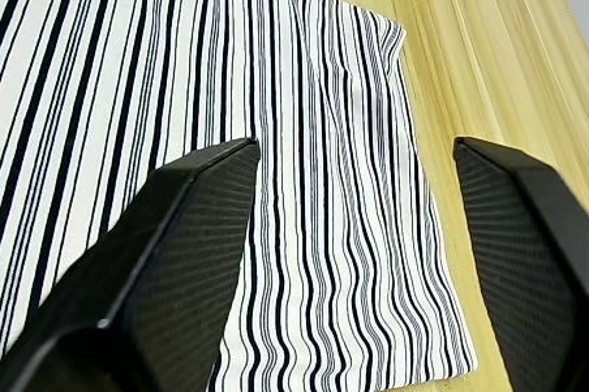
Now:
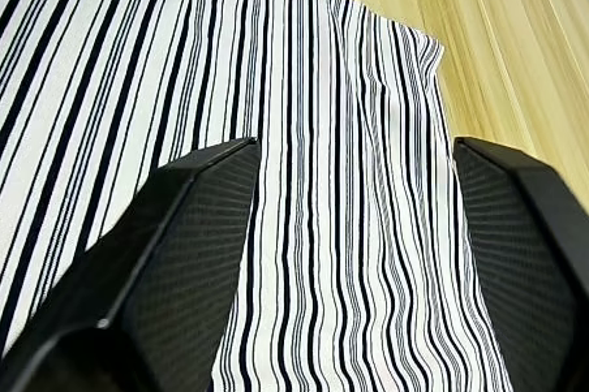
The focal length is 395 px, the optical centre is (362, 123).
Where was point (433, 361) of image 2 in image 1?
[396, 327]
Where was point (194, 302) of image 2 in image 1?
on the gripper
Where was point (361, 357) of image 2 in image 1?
[327, 325]
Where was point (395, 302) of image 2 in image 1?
[359, 273]
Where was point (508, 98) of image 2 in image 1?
[477, 87]
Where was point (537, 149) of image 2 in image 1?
[504, 136]
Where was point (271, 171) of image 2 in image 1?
hidden
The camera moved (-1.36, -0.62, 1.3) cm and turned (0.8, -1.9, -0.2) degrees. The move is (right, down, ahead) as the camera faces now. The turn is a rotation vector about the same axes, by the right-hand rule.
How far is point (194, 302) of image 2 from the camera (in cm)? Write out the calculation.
Match in image 1: it moves with the camera, so can't triangulate
Depth by eye ≈ 6.8 cm
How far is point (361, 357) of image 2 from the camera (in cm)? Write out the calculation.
Match in image 1: (327, 325)
Lens distortion: small
Without the rotation = (327, 325) rotated by (-0.8, 1.9, 0.2) degrees = (339, 331)
Disparity in y = 331 − 357 = -26 px
Pixels from centre = 331 − 123 = 208 px
Depth = (focal length × move down − pixels from centre × move ahead) ÷ disparity = (395 × (-0.62) − 208 × 1.3) ÷ (-26) = (-244.9 − 270.4) ÷ (-26) = -515.3 ÷ (-26) = 19.8 cm
